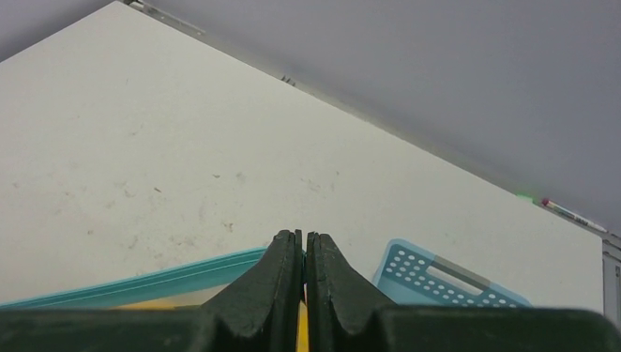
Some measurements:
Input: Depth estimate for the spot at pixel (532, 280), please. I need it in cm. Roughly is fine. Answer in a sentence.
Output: Along the camera's viewing axis, the spot at pixel (532, 280) is 66 cm out.
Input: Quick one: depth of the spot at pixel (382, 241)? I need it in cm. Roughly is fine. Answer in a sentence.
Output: The camera is separated from the spot at pixel (382, 241) by 64 cm.
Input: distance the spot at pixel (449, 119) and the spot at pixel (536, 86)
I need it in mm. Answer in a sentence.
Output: The spot at pixel (449, 119) and the spot at pixel (536, 86) are 158 mm apart.
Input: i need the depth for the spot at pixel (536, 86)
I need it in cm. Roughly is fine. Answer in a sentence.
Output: From where the picture was taken, the spot at pixel (536, 86) is about 66 cm away.
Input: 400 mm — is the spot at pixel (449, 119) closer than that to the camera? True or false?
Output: false
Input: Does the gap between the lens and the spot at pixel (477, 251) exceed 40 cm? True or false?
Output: true
